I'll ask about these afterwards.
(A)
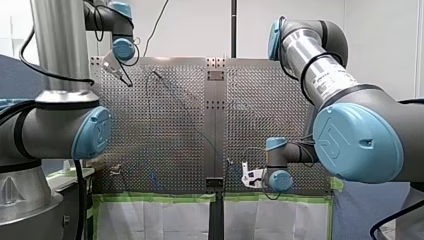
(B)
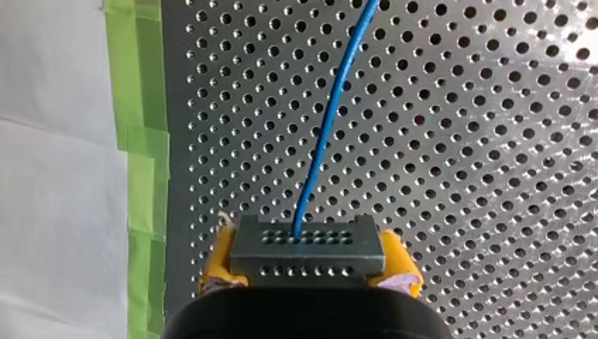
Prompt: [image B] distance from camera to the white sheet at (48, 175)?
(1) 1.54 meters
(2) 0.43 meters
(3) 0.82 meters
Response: (2) 0.43 meters

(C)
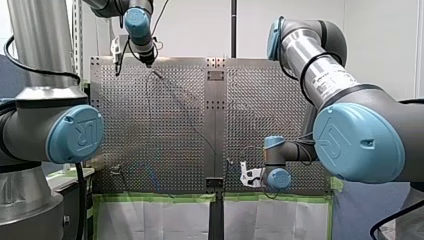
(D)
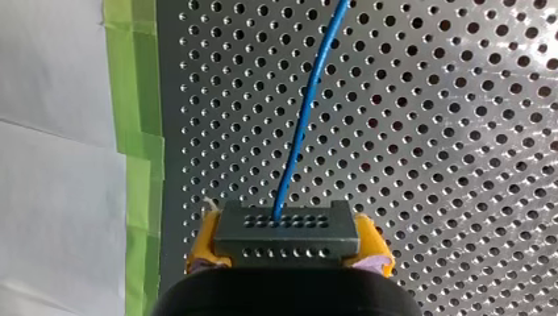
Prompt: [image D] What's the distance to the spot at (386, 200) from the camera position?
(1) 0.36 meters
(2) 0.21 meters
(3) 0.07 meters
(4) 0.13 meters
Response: (1) 0.36 meters

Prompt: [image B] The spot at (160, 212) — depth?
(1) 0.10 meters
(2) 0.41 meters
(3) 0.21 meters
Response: (2) 0.41 meters

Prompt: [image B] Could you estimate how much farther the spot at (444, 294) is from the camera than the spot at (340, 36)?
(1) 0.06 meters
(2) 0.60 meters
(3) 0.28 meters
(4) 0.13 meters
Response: (1) 0.06 meters

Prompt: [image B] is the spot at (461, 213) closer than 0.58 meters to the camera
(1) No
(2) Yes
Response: (2) Yes

